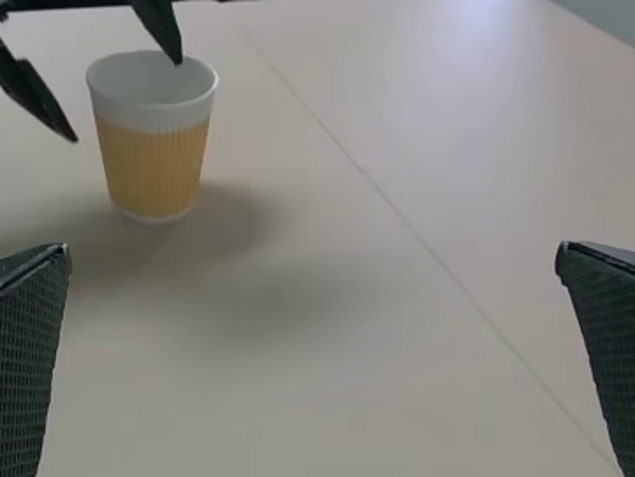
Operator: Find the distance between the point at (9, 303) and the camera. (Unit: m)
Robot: Looks like 0.078 meters.
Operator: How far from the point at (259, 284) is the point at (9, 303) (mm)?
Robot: They're about 314 millimeters apart.
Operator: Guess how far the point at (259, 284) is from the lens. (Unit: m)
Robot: The camera is 0.391 meters from the point at (259, 284).
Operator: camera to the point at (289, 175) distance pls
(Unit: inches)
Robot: Around 18.9 inches.
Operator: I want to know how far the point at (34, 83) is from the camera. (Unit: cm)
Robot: Maybe 33.2 centimeters.
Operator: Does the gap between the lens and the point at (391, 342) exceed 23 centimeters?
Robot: Yes
